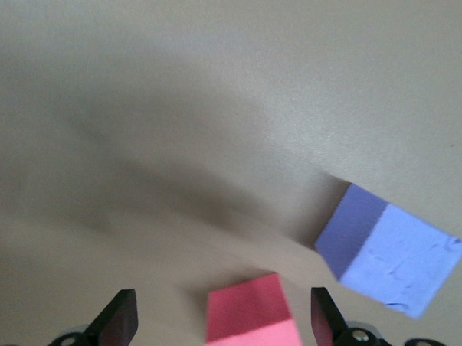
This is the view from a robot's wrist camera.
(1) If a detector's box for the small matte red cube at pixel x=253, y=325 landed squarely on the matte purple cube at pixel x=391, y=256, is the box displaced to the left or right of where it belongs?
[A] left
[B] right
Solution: B
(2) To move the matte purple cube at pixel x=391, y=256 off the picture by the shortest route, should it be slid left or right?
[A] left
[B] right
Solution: B
